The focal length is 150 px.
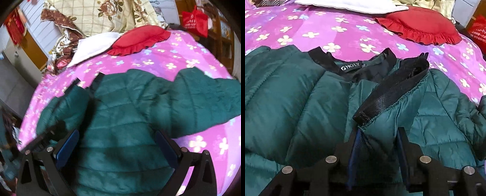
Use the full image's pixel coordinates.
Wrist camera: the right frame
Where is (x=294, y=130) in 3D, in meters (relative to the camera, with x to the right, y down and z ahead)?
(-0.079, 0.036, 0.146)

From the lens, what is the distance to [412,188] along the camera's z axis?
6.4cm

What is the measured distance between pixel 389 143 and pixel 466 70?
455 mm

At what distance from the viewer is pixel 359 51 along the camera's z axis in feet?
1.123

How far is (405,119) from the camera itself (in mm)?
126

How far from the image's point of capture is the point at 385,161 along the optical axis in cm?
12.6

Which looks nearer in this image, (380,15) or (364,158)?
(364,158)

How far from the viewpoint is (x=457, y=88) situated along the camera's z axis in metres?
0.279

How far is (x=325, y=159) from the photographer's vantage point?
0.077 metres

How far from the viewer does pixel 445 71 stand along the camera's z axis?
382 millimetres

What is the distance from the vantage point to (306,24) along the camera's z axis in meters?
0.384

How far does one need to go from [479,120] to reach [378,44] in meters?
0.311

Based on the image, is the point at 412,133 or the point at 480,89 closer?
the point at 412,133

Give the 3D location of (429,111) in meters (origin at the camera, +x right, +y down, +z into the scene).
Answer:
(0.109, 0.023, 0.235)

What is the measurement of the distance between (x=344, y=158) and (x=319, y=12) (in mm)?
528

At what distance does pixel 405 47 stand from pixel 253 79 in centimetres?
39.1

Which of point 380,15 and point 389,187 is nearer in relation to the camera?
point 389,187
